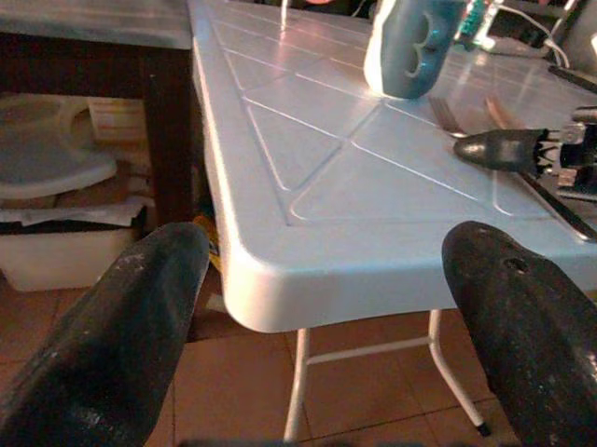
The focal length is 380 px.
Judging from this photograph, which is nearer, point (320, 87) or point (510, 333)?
point (510, 333)

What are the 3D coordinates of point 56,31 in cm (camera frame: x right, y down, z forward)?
(-28.6, -22.5, 43.4)

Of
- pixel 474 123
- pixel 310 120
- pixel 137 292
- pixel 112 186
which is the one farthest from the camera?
pixel 112 186

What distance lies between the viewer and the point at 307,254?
178mm

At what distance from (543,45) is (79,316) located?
2.974 feet

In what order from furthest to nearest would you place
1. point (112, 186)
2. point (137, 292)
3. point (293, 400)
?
point (112, 186) > point (293, 400) > point (137, 292)

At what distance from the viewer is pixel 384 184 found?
0.794ft

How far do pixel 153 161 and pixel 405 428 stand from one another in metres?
0.742

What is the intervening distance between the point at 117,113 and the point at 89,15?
0.463m

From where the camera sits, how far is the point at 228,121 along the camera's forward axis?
27.9 cm

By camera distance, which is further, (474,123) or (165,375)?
(474,123)

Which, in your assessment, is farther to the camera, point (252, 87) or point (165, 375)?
point (252, 87)

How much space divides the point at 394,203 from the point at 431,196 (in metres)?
0.031

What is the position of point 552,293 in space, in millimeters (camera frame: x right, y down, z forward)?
(45, 12, 67)

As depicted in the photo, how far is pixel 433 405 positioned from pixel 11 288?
1.031 metres

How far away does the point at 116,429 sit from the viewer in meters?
0.061

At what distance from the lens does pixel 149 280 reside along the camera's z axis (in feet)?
0.227

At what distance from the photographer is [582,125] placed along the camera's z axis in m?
0.222

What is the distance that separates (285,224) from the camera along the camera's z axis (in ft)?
0.636

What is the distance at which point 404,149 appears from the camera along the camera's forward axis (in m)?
0.288

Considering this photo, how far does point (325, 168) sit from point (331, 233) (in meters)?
0.067

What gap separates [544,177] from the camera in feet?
0.888

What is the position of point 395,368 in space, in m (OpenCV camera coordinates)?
(0.220, 0.341, 0.887)
